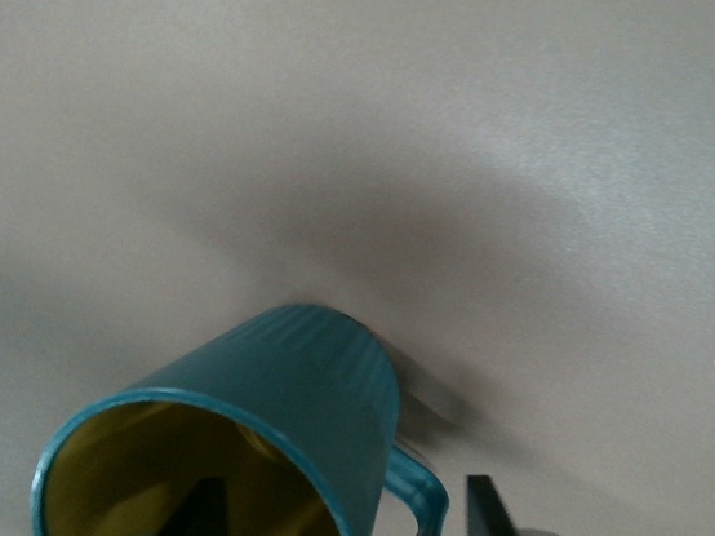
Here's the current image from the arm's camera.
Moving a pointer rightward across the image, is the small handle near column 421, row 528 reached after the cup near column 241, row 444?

yes

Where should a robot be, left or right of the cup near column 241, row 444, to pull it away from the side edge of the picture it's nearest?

right

